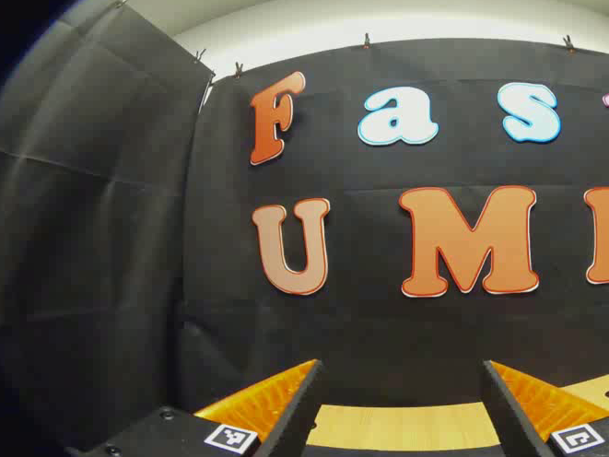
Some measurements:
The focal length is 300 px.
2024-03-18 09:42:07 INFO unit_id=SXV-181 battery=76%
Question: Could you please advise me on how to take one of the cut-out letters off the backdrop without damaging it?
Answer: Hold the letter by its edges and ease it away slowly so that it doesn't bend or tear.

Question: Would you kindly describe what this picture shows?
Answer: Colourful cut-out letters are fixed to a dark backdrop, with the orange fingers of a gripper and a strip of pale wooden surface at the bottom.

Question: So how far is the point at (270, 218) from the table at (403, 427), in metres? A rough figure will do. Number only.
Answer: 0.75

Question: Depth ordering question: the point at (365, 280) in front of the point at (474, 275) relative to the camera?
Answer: No.

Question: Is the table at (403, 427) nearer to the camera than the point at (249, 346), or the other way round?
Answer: table at (403, 427)

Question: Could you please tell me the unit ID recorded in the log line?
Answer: The unit ID is SXV-181.

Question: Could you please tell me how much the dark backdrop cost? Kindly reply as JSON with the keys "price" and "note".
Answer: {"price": null, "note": "The price can't be told from the photo."}

